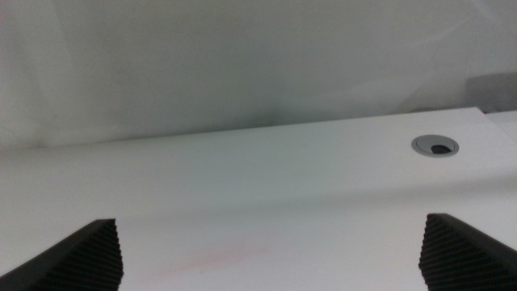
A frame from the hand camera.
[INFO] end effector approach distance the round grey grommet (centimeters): 35.1
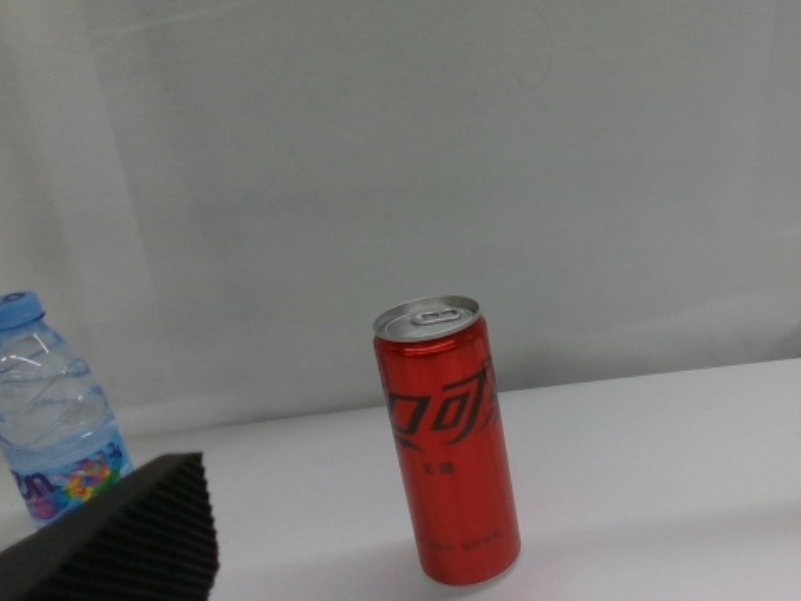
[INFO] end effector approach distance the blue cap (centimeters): 30.6
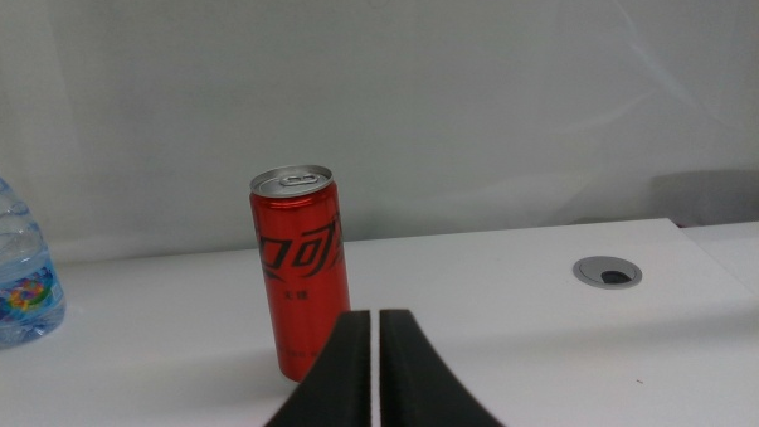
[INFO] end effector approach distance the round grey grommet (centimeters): 35.3
